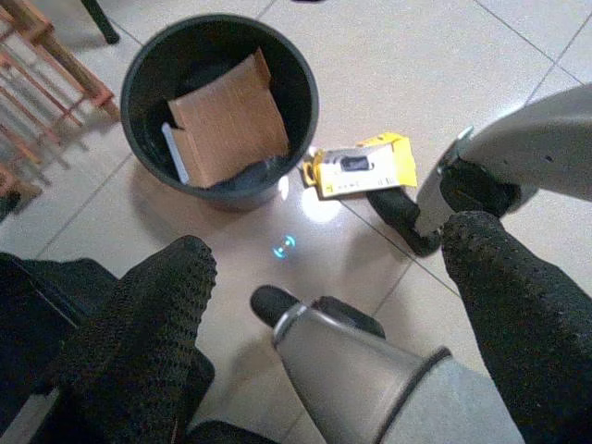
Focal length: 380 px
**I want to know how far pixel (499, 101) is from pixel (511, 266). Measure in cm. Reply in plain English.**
I'd say 79.1 centimetres.

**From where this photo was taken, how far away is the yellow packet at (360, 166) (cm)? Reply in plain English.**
It's 68.2 centimetres away.

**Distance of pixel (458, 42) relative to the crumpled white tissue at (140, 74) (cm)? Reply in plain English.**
No crumpled white tissue in view, so I can't say.

